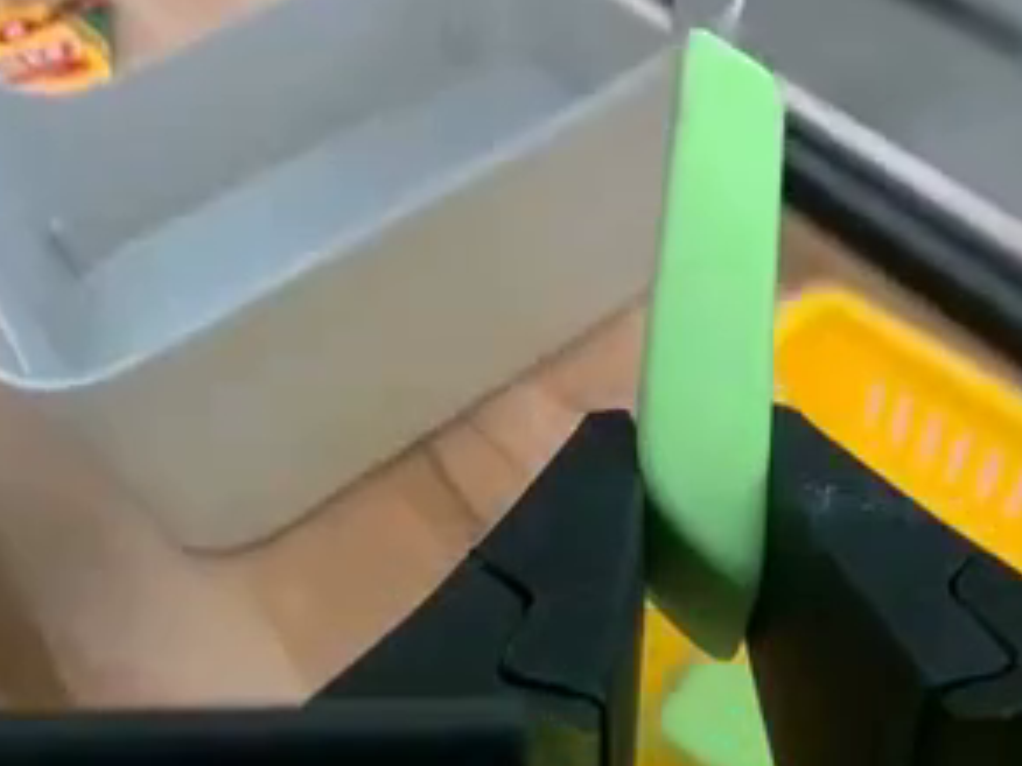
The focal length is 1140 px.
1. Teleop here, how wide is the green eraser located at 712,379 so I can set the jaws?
around 1.1 centimeters
